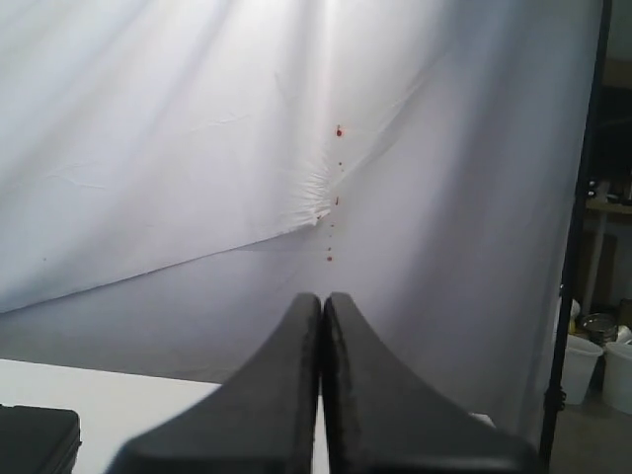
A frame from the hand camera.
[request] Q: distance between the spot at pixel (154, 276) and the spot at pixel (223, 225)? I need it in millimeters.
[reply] I'd say 171 mm.
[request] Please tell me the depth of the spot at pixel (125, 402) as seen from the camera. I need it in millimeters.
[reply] Looks like 618 mm.
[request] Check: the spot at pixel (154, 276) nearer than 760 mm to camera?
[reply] nope
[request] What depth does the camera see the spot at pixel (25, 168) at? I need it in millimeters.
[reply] 910 mm or so.
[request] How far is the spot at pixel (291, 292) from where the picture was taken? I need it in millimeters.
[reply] About 1003 mm from the camera.
